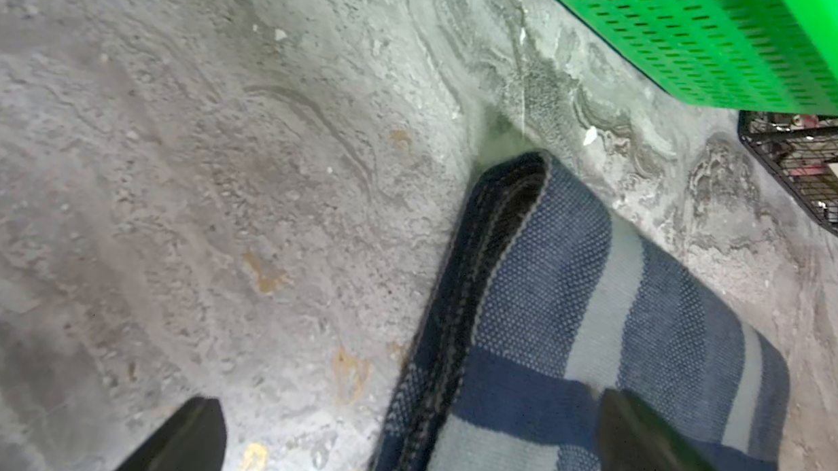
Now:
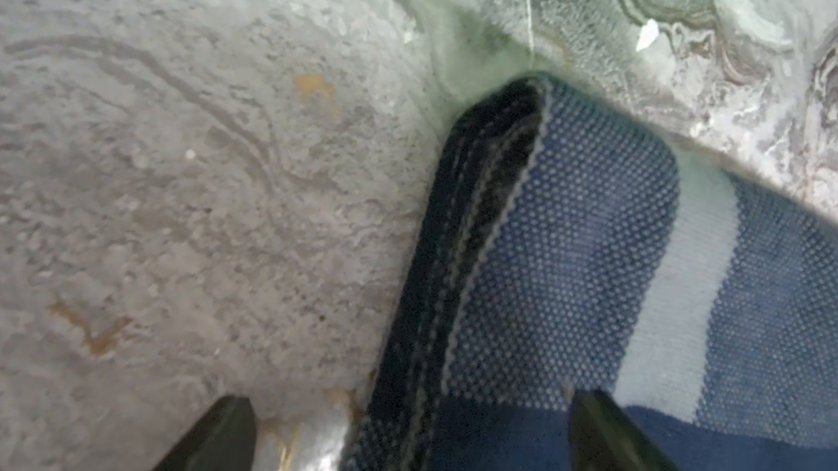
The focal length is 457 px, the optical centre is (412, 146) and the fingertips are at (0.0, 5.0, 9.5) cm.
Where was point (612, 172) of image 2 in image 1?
[577, 216]
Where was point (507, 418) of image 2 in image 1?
[506, 367]
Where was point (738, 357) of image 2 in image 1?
[640, 359]
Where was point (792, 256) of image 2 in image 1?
[674, 294]
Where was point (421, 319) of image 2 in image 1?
[450, 302]
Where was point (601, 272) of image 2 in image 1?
[564, 282]
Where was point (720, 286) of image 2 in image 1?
[631, 305]
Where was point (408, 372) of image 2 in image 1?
[441, 336]
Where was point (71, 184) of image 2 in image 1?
[265, 177]
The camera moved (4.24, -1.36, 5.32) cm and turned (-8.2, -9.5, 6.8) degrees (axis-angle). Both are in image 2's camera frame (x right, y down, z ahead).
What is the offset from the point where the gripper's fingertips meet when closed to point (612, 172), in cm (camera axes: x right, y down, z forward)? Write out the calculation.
Match in image 1: (577, 216)
Lens distortion: small
Corrected for the turn = (577, 216) rotated by (8.2, 9.5, -6.8) degrees = (671, 127)
Shift in x = 671 - 612 = 59 px
Pixels from centre = 671 - 412 = 259 px
Depth = (focal length × move right - pixels from centre × move ahead) / shift = (457 × 4.24 - 259 × 5.32) / 59 = (1937.68 - 1377.88) / 59 = 559.8 / 59 = 9.5 cm
Right of the camera = (x - centre x) × depth / focal length = (612 - 412) × 9.5 / 457 = 4.2 cm
Down from the camera = (y - centre y) × depth / focal length = (172 - 146) × 9.5 / 457 = 0.5 cm
Offset = (right, down, depth) - fingertips = (4.2, 0.5, 9.5) - (0.0, 5.0, 9.5) = (4.2, -4.5, 0.0) cm
Between the fingers? no
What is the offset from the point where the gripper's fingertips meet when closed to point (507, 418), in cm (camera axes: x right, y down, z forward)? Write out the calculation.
Match in image 1: (506, 367)
Lens distortion: small
Corrected for the turn = (506, 367) rotated by (8.2, 9.5, -6.8) degrees = (603, 283)
Shift in y = 283 - 418 = -135 px
Pixels from centre = 283 - 146 = 137 px
Depth = (focal length × move down - pixels from centre × move ahead) / shift = (457 × (-1.36) - 137 × 5.32) / (-135) = (-621.52 - 728.84) / (-135) = -1350.36 / (-135) = 10.0 cm
Right of the camera ≈ 2.1 cm
Down from the camera ≈ 5.6 cm
Offset = (right, down, depth) - fingertips = (2.1, 5.6, 10.0) - (0.0, 5.0, 9.5) = (2.1, 0.6, 0.5) cm
Between the fingers? maybe
